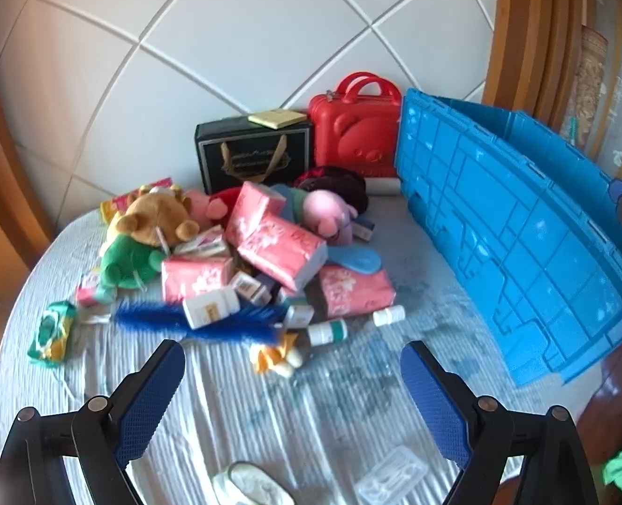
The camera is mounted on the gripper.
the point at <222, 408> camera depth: 361 millimetres.
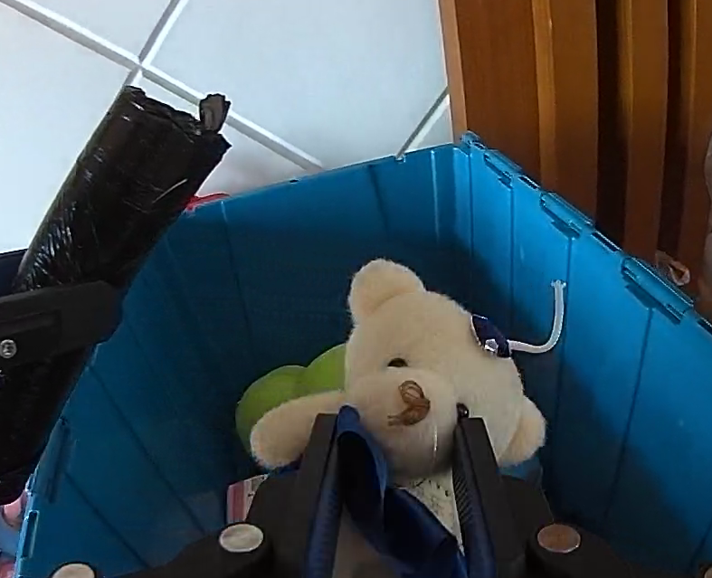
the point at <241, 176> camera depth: 834 millimetres.
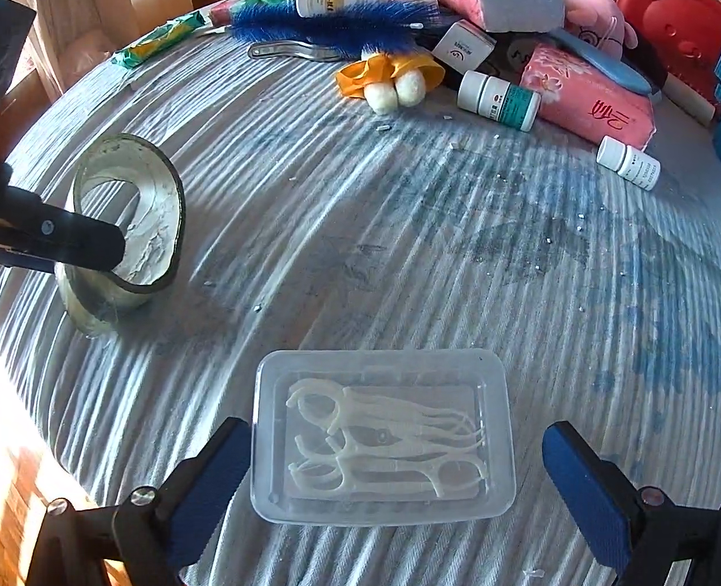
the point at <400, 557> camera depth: 106 millimetres.
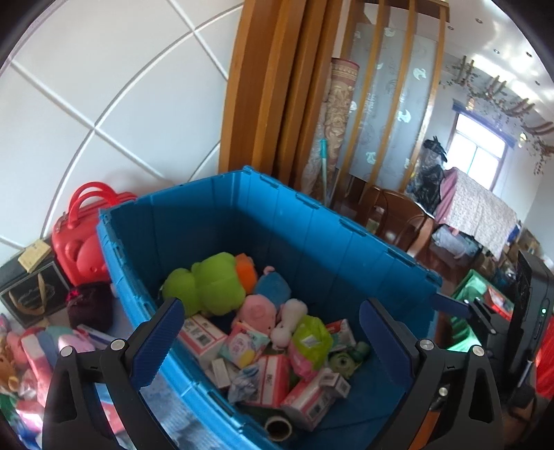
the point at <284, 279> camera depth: 588 millimetres.
